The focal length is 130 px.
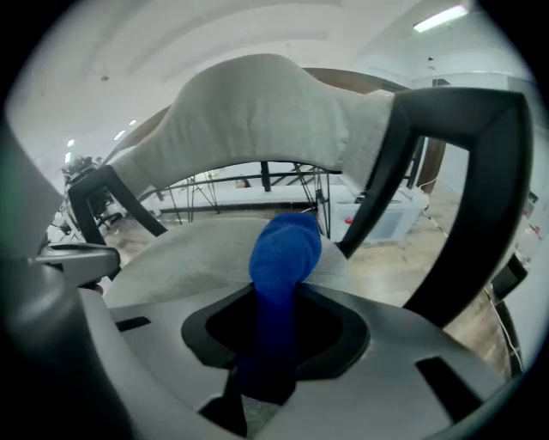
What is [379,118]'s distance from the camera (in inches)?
3.38

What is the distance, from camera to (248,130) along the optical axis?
0.247 m

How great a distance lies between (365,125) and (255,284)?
190mm

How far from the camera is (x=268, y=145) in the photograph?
0.252 m

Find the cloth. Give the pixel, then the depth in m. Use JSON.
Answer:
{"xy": [282, 257], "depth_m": 0.101}

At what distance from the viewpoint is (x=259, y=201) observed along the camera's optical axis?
1069 millimetres

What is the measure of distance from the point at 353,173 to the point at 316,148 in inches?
3.17

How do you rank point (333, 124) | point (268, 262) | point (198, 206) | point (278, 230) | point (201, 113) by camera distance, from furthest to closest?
1. point (198, 206)
2. point (201, 113)
3. point (333, 124)
4. point (278, 230)
5. point (268, 262)

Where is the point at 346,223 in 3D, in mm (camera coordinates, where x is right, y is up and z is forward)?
(334, -14, 563)

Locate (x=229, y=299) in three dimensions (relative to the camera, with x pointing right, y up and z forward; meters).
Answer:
(-0.029, -0.049, 0.071)

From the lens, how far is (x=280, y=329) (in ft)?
0.255

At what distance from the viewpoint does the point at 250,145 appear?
265mm

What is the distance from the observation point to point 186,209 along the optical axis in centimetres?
120.9

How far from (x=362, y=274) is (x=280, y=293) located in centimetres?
68.6

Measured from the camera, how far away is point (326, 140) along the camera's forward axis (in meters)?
0.173

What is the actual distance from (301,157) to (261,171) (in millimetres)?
870

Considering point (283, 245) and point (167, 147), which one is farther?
point (167, 147)

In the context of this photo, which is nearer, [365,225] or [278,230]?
[278,230]
